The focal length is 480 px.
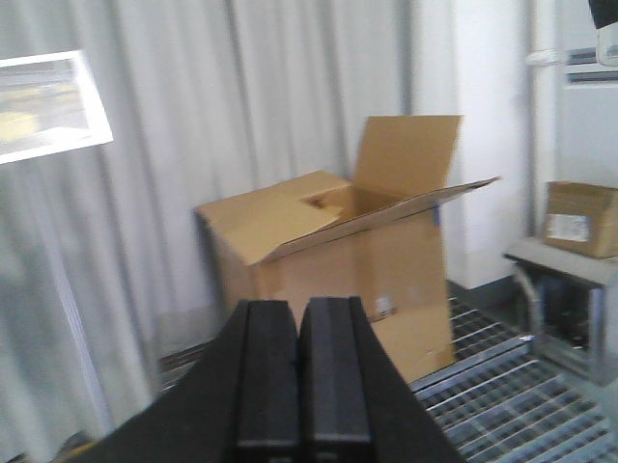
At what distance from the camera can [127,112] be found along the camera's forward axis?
1429 mm

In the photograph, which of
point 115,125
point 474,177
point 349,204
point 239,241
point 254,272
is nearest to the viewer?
point 254,272

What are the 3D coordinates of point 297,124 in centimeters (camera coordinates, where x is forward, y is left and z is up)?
(162.3, 0.0, 29.2)

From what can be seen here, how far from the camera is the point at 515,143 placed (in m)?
1.745

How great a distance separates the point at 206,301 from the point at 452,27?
124.8 centimetres

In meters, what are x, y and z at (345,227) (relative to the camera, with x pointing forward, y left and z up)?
(0.929, -0.092, -0.033)

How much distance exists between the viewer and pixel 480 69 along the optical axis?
1.648 m

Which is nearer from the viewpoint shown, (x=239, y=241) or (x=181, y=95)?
(x=239, y=241)

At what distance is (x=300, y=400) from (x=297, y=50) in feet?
5.157

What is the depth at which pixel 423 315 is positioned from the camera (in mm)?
1201

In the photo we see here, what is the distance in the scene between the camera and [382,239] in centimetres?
110.1

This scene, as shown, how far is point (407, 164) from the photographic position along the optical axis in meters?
1.292

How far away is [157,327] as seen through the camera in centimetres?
161.7

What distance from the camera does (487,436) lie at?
1.127 metres

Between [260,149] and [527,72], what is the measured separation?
957mm

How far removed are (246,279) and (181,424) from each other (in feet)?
3.357

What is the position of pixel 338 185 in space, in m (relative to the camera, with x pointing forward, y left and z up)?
(1.513, -0.128, 0.079)

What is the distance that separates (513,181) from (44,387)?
1725 mm

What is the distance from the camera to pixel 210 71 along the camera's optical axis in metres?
1.484

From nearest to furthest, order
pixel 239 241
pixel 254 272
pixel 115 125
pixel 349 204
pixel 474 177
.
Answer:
pixel 254 272, pixel 239 241, pixel 115 125, pixel 349 204, pixel 474 177

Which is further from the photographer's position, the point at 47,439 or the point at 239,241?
the point at 47,439

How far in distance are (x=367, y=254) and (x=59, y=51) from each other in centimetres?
98.7
